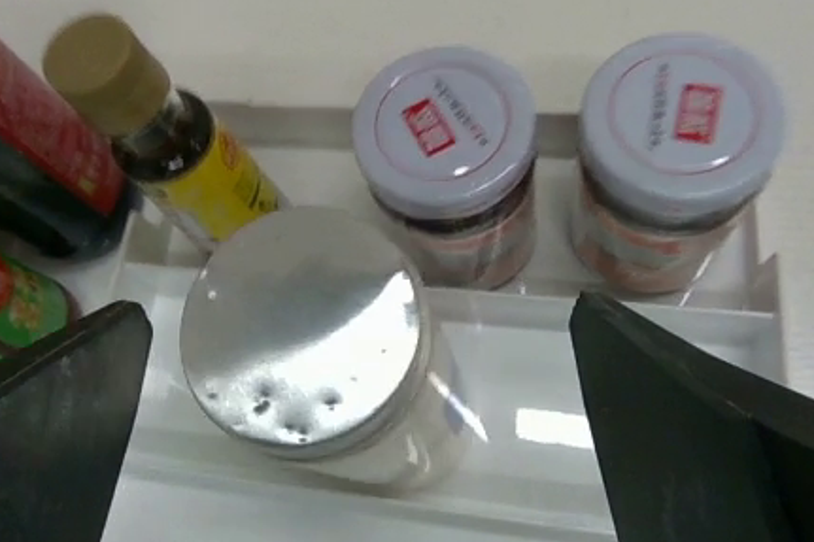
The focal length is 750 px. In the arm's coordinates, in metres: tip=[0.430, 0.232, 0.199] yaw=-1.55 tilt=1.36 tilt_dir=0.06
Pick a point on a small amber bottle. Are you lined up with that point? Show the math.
Small amber bottle: pixel (172, 146)
Going straight down, the gripper lands at: (394, 365)
Gap right in the picture: about -0.075 m
Gap up in the picture: about 0.084 m
Picture right, in the arm's axes = (cos(yaw), sin(yaw)) = (cos(-1.55), sin(-1.55)) = (0.021, -1.000)
Picture up, in the arm's axes = (-sin(yaw), cos(yaw)) = (1.000, 0.021)
Move = gap right * picture right + gap up * picture up = -0.075 * (0.021, -1.000) + 0.084 * (1.000, 0.021) = (0.082, 0.077) m
Goal = tip + move = (0.430, 0.232) + (0.082, 0.077) = (0.512, 0.309) m
Distance to move = sqrt(0.082^2 + 0.077^2) = 0.112 m
Lined up (within 0.02 m)? 0.112 >= 0.02, so no
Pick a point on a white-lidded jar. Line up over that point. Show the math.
White-lidded jar: pixel (444, 118)
Going straight down, the gripper lands at: (394, 365)
Gap right in the picture: about 0.013 m
Gap up in the picture: about 0.092 m
Picture right, in the arm's axes = (cos(yaw), sin(yaw)) = (cos(-1.55), sin(-1.55)) = (0.021, -1.000)
Picture up, in the arm's axes = (-sin(yaw), cos(yaw)) = (1.000, 0.021)
Move = gap right * picture right + gap up * picture up = 0.013 * (0.021, -1.000) + 0.092 * (1.000, 0.021) = (0.092, -0.011) m
Goal = tip + move = (0.430, 0.232) + (0.092, -0.011) = (0.522, 0.221) m
Distance to move = sqrt(0.092^2 + (-0.011)^2) = 0.093 m
Lined up before the move (within 0.02 m)? 0.093 >= 0.02, so no
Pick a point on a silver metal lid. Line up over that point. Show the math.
Silver metal lid: pixel (306, 335)
Going straight down, the gripper lands at: (394, 365)
Gap right in the picture: about -0.022 m
Gap up in the picture: about 0.009 m
Picture right, in the arm's axes = (cos(yaw), sin(yaw)) = (cos(-1.55), sin(-1.55)) = (0.021, -1.000)
Picture up, in the arm's axes = (-sin(yaw), cos(yaw)) = (1.000, 0.021)
Move = gap right * picture right + gap up * picture up = -0.022 * (0.021, -1.000) + 0.009 * (1.000, 0.021) = (0.009, 0.022) m
Goal = tip + move = (0.430, 0.232) + (0.009, 0.022) = (0.439, 0.254) m
Distance to move = sqrt(0.009^2 + 0.022^2) = 0.024 m
Lined up before the move (within 0.02 m)? 0.024 >= 0.02, so no
